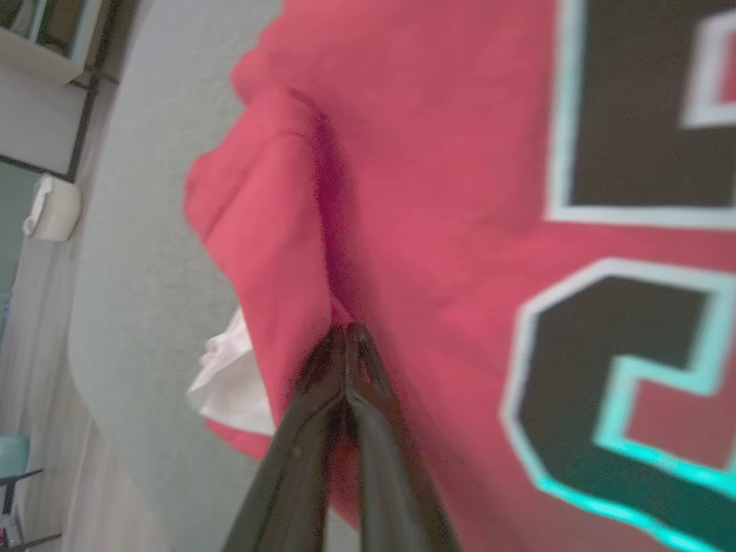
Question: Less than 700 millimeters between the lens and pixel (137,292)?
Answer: Yep

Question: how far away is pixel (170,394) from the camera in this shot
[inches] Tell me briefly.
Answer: The distance from the camera to pixel (170,394) is 9.5 inches.

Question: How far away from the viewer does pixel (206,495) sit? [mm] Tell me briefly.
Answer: The z-distance from the camera to pixel (206,495) is 202 millimeters.

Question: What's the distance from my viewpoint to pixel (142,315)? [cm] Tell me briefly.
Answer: Looking through the camera, pixel (142,315) is about 28.5 centimeters away.

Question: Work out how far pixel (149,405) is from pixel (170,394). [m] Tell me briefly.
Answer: The estimated distance from pixel (170,394) to pixel (149,405) is 0.041 meters.

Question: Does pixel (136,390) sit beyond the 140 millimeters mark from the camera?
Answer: Yep

